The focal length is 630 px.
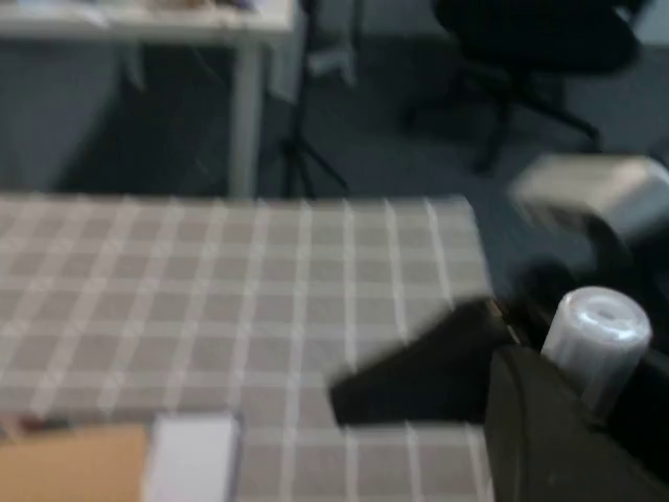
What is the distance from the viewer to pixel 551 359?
10.6 centimetres

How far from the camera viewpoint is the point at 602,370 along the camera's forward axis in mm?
101

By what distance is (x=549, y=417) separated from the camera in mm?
84

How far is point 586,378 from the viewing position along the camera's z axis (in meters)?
0.103

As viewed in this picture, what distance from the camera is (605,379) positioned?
10.2 centimetres
